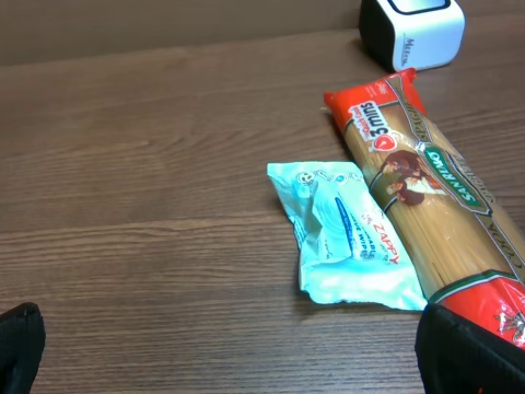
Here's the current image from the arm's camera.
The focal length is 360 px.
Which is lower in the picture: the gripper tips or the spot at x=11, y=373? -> The spot at x=11, y=373.
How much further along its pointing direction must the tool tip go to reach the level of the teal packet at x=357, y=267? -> 4.7 inches.
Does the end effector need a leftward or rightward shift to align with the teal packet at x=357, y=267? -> Right.
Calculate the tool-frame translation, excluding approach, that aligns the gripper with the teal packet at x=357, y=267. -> 3.5 inches right, 2.9 inches down.
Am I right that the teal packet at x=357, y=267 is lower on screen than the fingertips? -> No.
